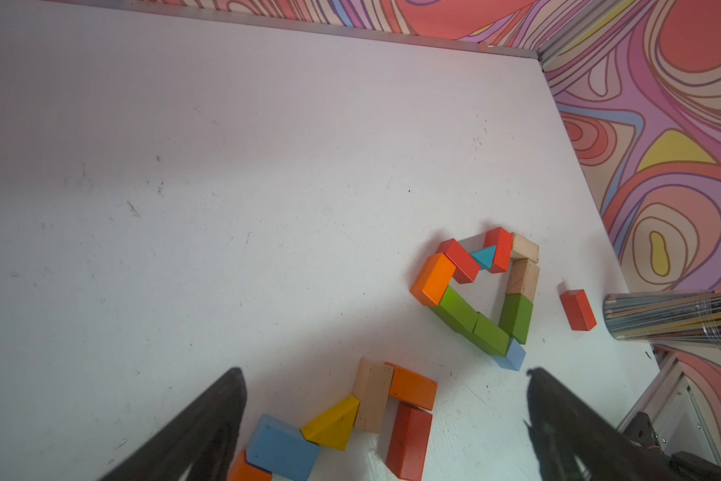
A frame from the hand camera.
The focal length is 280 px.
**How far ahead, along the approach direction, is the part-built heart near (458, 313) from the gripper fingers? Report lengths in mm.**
~217 mm

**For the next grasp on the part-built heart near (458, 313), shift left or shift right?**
right

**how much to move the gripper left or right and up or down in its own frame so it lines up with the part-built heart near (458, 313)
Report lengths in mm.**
right by 99 mm, down by 176 mm

